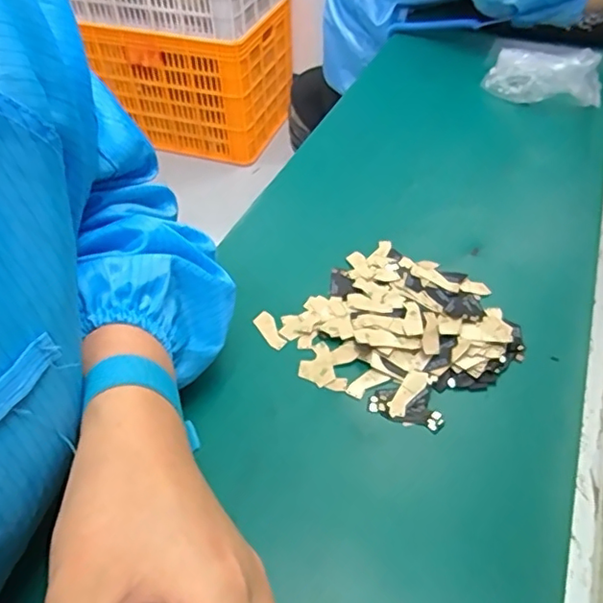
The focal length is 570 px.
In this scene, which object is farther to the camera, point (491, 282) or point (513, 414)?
point (491, 282)

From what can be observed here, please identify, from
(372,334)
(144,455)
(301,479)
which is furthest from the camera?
(372,334)

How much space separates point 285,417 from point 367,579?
106 mm

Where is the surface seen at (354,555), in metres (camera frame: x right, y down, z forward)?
(0.029, 0.137, 0.313)

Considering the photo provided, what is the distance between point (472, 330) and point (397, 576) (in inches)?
6.81

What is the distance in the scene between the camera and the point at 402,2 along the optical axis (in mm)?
826

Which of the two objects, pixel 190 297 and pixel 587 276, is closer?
pixel 190 297

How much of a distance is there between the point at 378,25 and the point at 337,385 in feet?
2.154

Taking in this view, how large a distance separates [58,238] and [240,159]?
1653 millimetres

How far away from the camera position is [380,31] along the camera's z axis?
0.841 meters

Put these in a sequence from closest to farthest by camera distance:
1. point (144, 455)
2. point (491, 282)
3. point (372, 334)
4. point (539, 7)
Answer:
point (144, 455), point (372, 334), point (491, 282), point (539, 7)

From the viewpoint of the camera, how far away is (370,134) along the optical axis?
2.252 ft

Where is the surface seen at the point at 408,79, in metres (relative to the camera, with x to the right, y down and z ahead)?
(0.140, -0.291, 0.735)

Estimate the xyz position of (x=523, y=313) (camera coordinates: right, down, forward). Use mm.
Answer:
(166, 9, 421)

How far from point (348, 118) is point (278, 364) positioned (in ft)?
1.397

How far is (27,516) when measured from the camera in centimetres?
24.3

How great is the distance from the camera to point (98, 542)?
0.213m

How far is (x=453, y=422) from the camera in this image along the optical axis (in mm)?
363

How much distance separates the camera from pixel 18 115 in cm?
22.6

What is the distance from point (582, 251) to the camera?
47.2 centimetres

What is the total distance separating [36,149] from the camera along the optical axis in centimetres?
23.4

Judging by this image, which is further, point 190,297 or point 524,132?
point 524,132

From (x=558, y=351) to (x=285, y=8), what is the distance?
1.794 m
